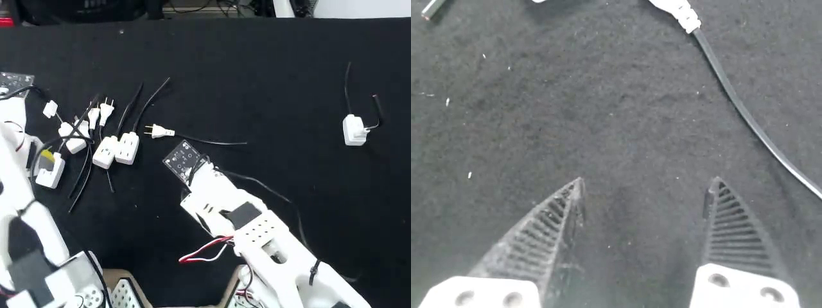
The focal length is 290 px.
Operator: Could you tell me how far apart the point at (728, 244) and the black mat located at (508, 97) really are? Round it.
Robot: 0.12 meters
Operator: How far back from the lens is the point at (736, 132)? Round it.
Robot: 0.17 meters
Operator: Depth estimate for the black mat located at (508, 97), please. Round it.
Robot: 0.15 meters
